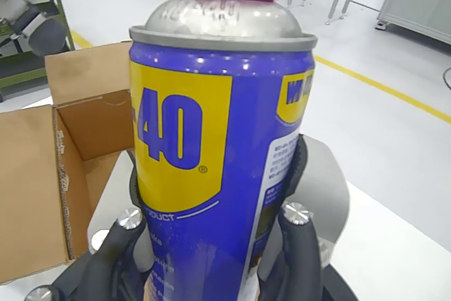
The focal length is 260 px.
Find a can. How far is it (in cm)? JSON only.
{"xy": [222, 74], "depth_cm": 6.8}
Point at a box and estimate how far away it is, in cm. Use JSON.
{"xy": [40, 167], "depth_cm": 36.0}
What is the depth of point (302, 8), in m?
3.159
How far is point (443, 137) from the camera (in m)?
1.661
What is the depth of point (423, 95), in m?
1.997
